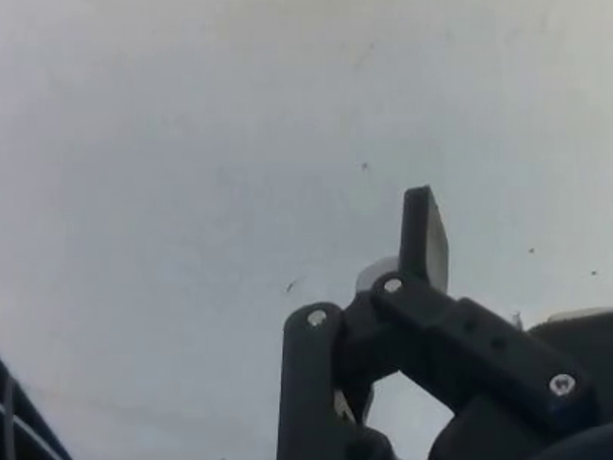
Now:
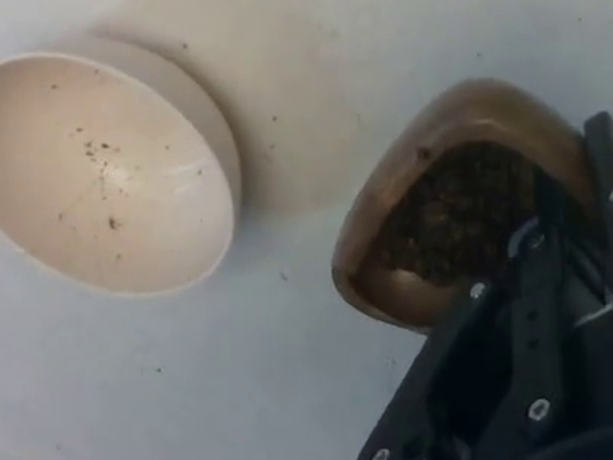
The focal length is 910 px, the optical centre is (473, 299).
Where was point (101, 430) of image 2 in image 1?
out of view
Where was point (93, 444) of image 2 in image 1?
out of view
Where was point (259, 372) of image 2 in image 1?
[213, 19]
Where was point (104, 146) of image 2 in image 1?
out of view
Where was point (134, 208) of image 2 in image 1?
out of view
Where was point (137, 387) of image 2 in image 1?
[52, 2]
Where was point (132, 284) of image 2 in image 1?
out of view
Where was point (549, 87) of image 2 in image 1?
out of view
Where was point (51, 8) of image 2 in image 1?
out of view
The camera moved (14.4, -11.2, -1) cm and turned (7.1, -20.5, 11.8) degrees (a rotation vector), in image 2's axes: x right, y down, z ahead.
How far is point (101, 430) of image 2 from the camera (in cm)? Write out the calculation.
Match in image 1: out of view, so can't triangulate
Depth: about 58.0 cm
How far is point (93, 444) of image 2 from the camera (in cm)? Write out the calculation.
Match in image 1: out of view, so can't triangulate
Depth: about 59.0 cm
